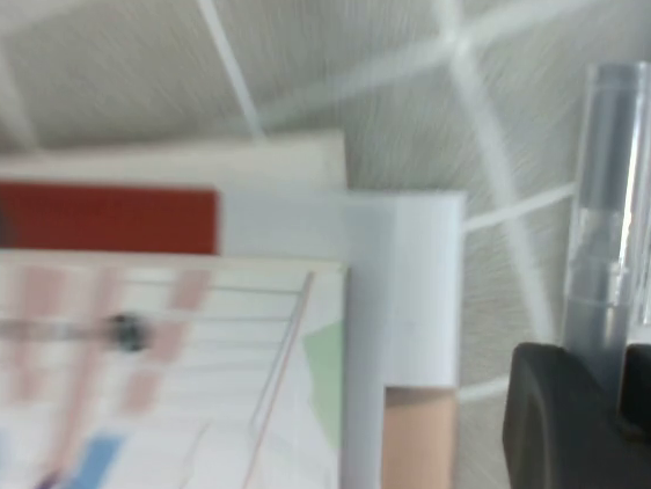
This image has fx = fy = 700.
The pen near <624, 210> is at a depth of 4 inches.
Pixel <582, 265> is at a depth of 5 inches.
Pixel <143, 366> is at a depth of 6 inches.
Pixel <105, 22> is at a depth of 6 inches.
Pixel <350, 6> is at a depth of 6 inches.
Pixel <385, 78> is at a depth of 6 inches.
